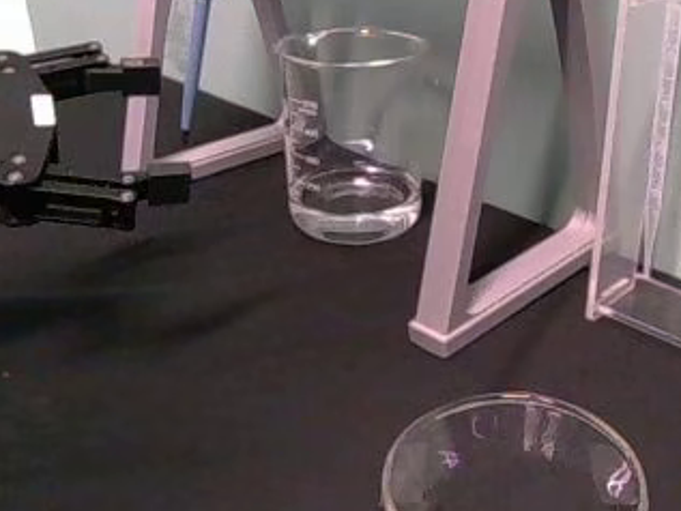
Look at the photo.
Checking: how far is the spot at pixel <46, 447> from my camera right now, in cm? 38.9 centimetres.
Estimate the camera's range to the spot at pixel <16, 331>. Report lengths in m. 0.469 metres.
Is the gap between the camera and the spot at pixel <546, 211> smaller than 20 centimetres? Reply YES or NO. NO.
